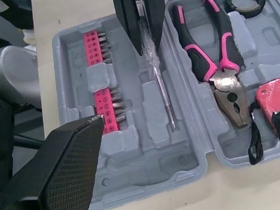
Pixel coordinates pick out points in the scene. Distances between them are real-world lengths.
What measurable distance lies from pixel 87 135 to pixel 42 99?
0.22 metres

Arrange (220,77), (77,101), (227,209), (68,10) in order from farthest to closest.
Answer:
(68,10)
(77,101)
(220,77)
(227,209)

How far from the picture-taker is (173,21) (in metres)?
0.27

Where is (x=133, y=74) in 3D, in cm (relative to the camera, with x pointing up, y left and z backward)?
(3.2, 0.7, -26.0)

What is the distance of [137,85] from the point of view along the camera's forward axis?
0.830 feet

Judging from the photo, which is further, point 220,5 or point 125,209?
point 220,5

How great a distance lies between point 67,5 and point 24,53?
0.12 meters

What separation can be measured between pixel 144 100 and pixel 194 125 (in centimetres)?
5.3

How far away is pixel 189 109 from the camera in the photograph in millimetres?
222

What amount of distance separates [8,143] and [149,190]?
232 mm

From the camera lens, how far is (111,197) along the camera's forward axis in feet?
0.68

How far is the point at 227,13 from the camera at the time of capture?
273 millimetres

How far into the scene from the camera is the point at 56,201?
0.208 feet

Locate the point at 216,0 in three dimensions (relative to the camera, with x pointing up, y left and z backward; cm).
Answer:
(11.9, -8.7, -27.5)

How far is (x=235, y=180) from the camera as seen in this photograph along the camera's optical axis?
0.21 m

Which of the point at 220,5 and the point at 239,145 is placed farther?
the point at 220,5

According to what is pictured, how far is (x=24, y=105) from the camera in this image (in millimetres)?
410

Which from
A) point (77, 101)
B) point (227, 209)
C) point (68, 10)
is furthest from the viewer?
point (68, 10)

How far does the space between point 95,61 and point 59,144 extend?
20.4 cm

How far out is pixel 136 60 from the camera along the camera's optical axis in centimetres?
26.5

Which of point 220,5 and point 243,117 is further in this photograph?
point 220,5

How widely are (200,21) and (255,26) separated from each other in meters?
0.06

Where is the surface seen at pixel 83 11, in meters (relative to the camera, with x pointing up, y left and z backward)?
(0.119, 0.072, -0.323)
